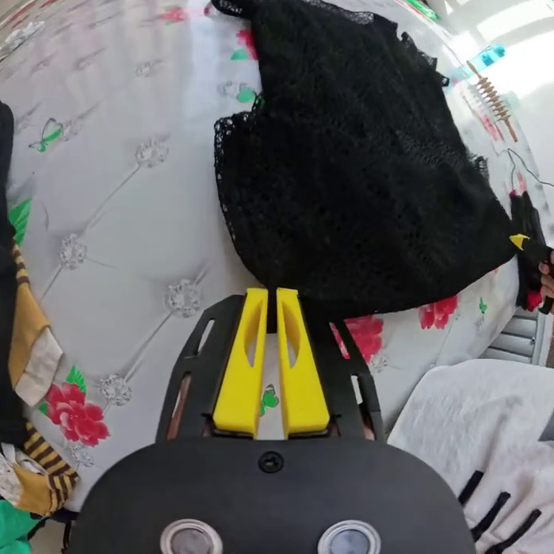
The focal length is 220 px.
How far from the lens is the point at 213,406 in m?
0.06

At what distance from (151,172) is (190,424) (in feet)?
0.68

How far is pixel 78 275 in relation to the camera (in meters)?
0.15

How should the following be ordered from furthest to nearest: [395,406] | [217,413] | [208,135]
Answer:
1. [395,406]
2. [208,135]
3. [217,413]

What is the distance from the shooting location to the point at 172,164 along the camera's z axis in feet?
0.59

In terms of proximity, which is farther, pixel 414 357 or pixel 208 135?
pixel 414 357

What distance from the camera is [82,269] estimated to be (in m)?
0.15

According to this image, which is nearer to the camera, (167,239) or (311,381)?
(311,381)

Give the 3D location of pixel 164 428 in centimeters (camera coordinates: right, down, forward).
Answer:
(-3.6, 4.7, 5.5)

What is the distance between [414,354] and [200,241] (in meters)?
0.30

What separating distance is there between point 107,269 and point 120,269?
1.3 centimetres

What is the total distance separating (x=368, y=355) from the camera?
0.789 ft

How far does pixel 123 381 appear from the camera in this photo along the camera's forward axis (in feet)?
0.53

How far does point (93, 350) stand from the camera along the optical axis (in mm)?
155

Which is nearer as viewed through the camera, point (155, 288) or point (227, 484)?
point (227, 484)

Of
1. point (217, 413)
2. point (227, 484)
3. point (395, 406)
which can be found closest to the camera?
point (227, 484)

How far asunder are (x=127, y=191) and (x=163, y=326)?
0.13 meters

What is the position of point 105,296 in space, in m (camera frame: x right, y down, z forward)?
(-0.151, 0.015, 0.161)

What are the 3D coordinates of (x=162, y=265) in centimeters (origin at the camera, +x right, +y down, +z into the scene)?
(-9.9, -1.1, 17.8)

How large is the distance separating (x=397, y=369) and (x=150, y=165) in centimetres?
36.7

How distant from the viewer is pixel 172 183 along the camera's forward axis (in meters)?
0.18

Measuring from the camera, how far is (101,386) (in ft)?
0.51

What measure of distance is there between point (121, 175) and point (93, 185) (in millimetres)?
31
